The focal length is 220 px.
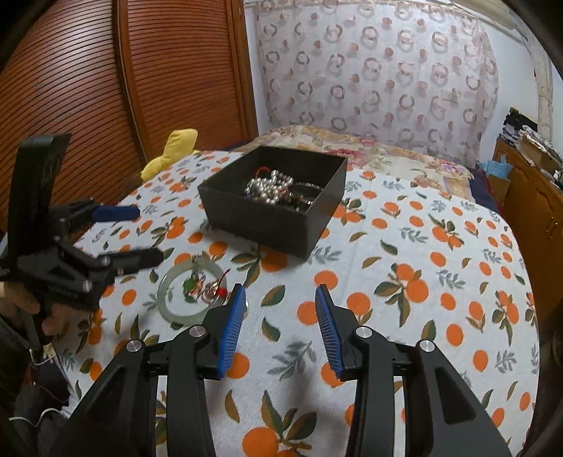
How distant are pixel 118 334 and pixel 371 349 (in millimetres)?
216

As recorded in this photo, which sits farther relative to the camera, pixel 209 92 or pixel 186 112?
pixel 209 92

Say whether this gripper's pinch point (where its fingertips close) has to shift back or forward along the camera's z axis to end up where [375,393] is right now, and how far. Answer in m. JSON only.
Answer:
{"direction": "back", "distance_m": 0.082}

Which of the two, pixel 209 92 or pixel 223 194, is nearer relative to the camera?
pixel 223 194

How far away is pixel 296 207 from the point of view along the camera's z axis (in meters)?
0.26

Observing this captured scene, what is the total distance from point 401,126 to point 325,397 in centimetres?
211.3

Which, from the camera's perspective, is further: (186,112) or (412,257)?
(186,112)

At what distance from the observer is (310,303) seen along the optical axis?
17.2 centimetres

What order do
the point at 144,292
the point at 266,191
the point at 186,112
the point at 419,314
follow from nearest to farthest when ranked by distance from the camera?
the point at 419,314
the point at 144,292
the point at 266,191
the point at 186,112

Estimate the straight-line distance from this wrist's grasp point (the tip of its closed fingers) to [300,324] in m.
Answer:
0.05

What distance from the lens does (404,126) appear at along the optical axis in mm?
1534

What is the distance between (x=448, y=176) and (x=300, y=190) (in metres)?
1.09

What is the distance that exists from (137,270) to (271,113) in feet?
7.75

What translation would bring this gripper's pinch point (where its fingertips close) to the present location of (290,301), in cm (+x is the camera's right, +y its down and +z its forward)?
(0.7, 1.7, 4.6)

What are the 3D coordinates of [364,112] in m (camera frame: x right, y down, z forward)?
(0.769, -1.145, 1.647)

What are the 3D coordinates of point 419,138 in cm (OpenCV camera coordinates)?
(127.6, -90.2, 152.9)

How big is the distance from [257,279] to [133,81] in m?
0.92

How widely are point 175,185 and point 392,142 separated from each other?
199.7 cm

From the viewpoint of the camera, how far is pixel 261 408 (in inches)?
4.44

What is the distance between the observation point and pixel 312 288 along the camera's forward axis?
0.18 metres

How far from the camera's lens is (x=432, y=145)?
1.50 m

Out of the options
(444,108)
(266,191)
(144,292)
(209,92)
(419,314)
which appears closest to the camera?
(419,314)

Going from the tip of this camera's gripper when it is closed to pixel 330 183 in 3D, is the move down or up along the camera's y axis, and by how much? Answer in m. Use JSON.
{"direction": "up", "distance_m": 0.088}

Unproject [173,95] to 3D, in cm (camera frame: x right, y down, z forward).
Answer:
(-48.3, -64.3, 74.2)

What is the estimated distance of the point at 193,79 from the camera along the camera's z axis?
31.26 inches

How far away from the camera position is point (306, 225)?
6.90 inches

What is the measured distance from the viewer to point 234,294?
110 mm
